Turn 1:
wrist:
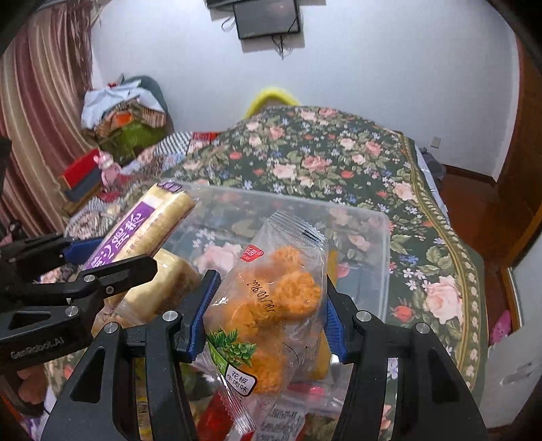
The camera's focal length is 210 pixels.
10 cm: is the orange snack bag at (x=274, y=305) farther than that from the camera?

No.

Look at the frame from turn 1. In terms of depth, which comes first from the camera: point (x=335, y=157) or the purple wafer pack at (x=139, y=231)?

purple wafer pack at (x=139, y=231)

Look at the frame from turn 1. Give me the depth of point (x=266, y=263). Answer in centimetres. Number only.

9.5

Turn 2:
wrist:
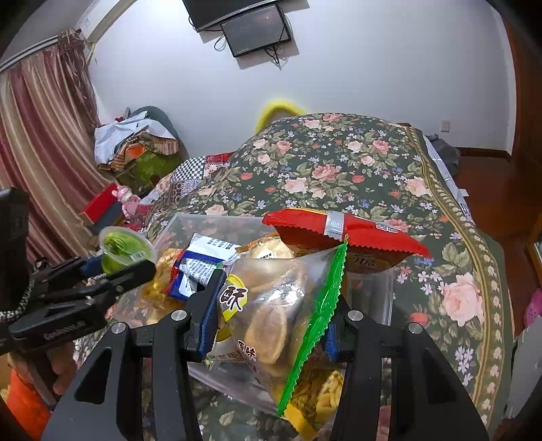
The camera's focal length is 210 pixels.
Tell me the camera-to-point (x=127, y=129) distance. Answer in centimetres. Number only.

132.1

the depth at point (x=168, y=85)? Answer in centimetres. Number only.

128.9

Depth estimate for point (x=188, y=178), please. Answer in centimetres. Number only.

101.6

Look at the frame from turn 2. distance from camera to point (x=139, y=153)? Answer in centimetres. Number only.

134.4

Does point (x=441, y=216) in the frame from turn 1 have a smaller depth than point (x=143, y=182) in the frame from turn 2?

Yes.

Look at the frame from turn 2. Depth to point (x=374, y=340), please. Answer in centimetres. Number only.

6.0

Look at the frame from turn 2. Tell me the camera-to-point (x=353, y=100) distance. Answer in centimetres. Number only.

114.3

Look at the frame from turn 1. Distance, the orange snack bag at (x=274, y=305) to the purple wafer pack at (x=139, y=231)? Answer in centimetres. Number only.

9.9

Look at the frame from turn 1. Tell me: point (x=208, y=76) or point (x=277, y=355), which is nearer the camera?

point (x=277, y=355)

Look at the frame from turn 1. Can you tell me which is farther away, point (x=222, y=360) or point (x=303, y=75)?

point (x=303, y=75)

